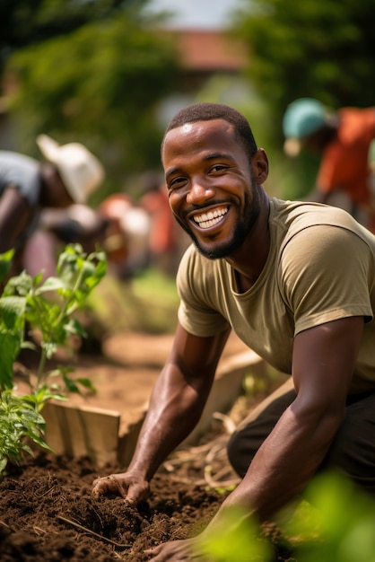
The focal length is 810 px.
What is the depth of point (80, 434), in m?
3.260
